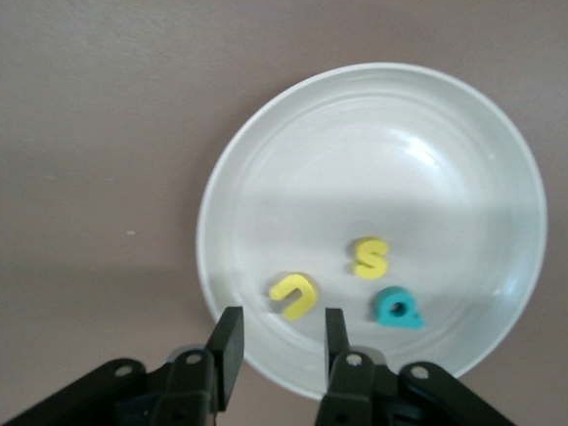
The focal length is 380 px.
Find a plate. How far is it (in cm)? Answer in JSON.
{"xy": [391, 152], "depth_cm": 22.2}
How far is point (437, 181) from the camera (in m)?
0.227
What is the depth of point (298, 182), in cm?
22.1
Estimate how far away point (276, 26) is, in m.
0.211
